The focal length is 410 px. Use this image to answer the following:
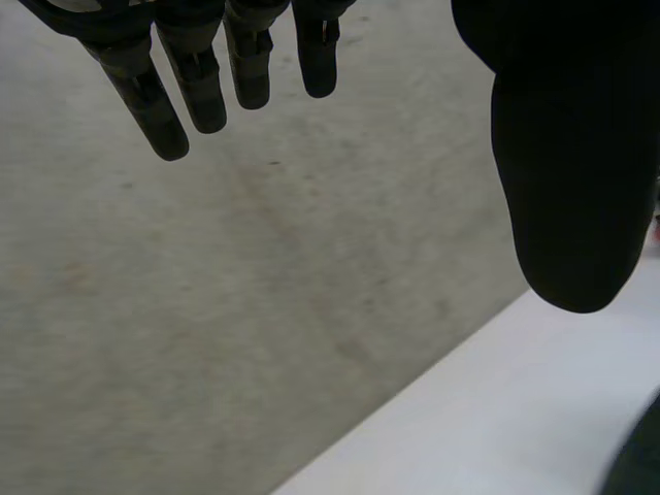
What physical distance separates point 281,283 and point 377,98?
1.222 feet

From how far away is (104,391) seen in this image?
0.541 m

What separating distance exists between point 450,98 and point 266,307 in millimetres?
520

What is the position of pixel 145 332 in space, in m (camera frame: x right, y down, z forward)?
(-0.259, 0.114, 0.565)

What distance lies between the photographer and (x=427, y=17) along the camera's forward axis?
77.6 centimetres

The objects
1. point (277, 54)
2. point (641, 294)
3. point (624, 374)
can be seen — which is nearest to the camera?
point (624, 374)

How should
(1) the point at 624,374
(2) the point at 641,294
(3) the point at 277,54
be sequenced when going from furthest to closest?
(3) the point at 277,54, (2) the point at 641,294, (1) the point at 624,374

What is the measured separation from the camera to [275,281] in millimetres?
628

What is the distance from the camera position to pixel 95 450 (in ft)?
1.738

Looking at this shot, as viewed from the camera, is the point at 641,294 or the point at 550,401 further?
the point at 641,294

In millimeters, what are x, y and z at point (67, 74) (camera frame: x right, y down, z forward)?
(-379, -254, 577)

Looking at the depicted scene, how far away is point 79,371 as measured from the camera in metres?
0.536

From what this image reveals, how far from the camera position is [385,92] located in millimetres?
728

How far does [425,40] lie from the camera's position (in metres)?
0.768

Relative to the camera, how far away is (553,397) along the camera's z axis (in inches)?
17.00

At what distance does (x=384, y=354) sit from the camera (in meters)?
0.665

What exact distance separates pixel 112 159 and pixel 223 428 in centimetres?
42.0

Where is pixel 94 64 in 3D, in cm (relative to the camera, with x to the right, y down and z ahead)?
(-34.7, -27.4, 58.8)

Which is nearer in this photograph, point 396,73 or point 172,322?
point 172,322

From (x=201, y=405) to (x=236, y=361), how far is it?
77 mm

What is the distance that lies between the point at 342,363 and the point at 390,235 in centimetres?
22.7

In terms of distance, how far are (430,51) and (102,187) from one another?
0.623m

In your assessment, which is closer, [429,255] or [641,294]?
[641,294]
